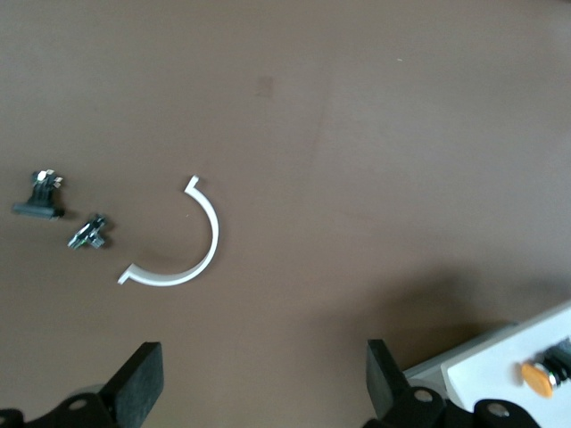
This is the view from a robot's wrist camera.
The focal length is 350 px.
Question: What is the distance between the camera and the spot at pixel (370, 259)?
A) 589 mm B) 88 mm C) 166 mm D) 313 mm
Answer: A

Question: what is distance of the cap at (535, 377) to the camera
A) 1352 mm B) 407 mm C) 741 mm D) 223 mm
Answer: B

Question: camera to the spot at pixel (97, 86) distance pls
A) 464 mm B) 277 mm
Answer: A

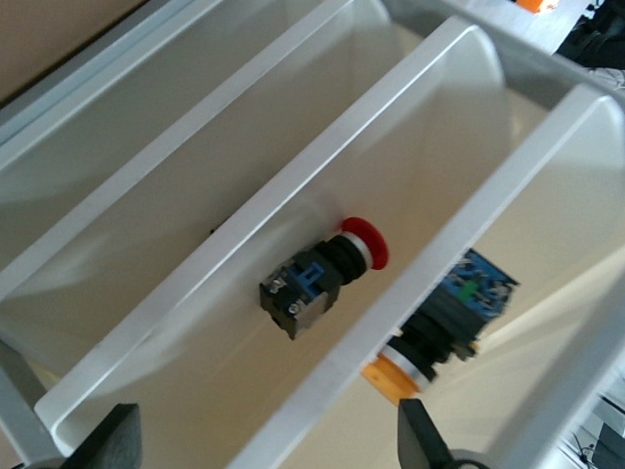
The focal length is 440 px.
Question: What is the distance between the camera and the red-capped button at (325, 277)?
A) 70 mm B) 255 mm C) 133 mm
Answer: B

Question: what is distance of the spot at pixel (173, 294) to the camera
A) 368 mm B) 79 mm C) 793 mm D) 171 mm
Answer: D

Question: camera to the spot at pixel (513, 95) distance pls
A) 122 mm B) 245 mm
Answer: B

